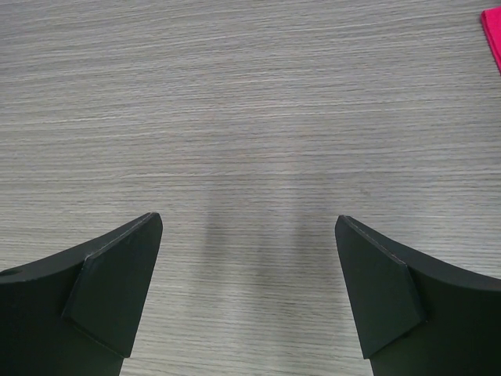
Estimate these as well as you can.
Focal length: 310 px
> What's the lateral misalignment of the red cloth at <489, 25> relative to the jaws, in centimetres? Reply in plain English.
17.0 cm to the right to line up with the red cloth at <489, 25>.
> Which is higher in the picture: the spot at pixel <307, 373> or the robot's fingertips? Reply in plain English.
The robot's fingertips are higher in the picture.
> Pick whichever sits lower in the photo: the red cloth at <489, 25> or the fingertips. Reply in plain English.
In the photo, the fingertips appear lower than the red cloth at <489, 25>.
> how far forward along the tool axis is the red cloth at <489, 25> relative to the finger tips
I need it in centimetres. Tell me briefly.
Approximately 14.4 cm.
